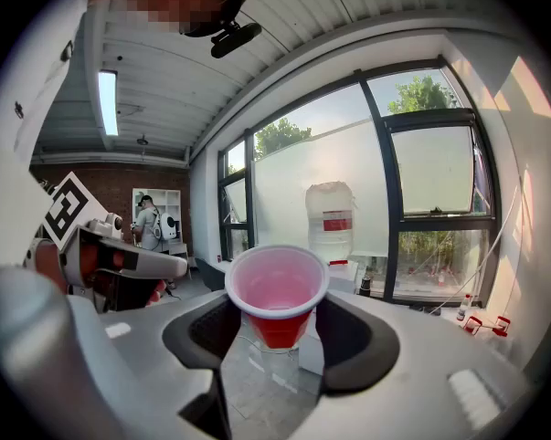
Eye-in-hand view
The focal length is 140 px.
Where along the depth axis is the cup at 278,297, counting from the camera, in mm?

119 mm.

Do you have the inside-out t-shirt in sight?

No.

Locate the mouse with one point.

This image doesn't seem to have a mouse in it.

